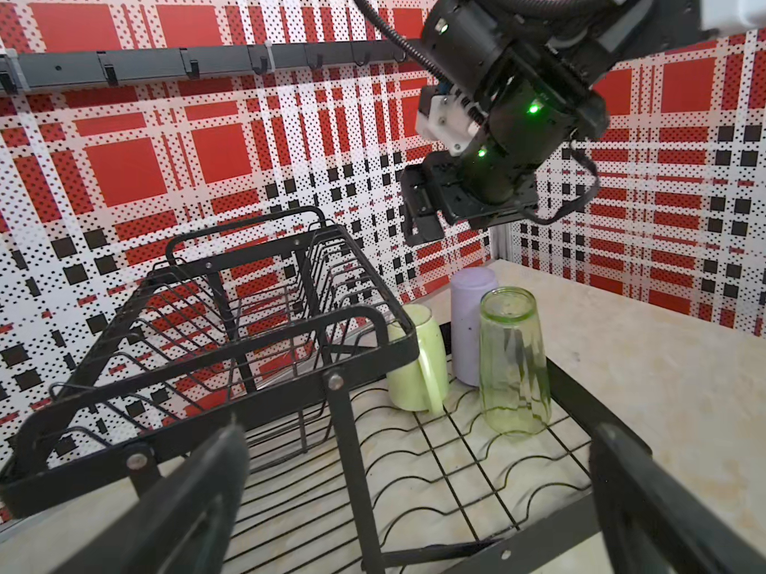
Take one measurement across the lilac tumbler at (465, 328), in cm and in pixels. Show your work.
Real size ~ 14.6 cm
Edges: (456, 377), (477, 267)
Size in the image = sqrt((477 - 456)**2 + (377 - 267)**2) = 112 px
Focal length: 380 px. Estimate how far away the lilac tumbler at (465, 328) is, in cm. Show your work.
Distance = focal length * real size / size in the image = 380 * 14.6 / 112 = 49.5 cm
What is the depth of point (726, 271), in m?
0.612
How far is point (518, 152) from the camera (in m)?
0.277
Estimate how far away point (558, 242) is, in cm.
84.2
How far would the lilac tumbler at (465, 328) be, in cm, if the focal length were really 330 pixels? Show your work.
Distance = focal length * real size / size in the image = 330 * 14.6 / 112 = 43.0 cm
